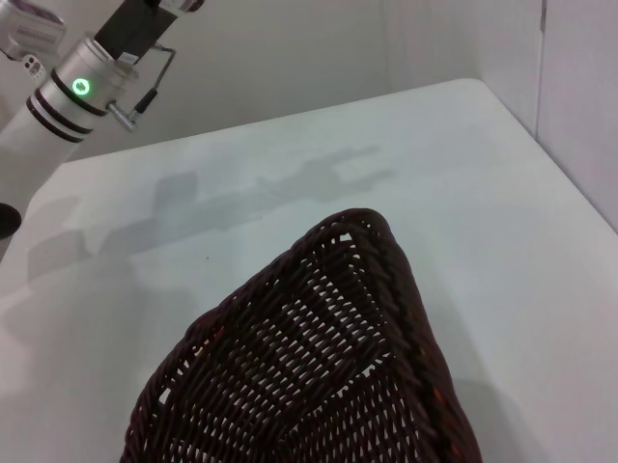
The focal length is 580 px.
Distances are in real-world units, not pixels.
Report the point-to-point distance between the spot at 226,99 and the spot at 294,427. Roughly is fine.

0.76 meters.

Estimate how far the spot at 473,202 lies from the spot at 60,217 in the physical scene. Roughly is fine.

0.50 meters.

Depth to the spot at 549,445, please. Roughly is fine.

0.40 meters.

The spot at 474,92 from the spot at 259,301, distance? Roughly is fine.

0.54 meters.

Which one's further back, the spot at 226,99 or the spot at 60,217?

The spot at 226,99.

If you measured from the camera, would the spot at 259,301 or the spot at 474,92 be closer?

The spot at 259,301.

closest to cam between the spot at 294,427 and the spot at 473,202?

The spot at 294,427.

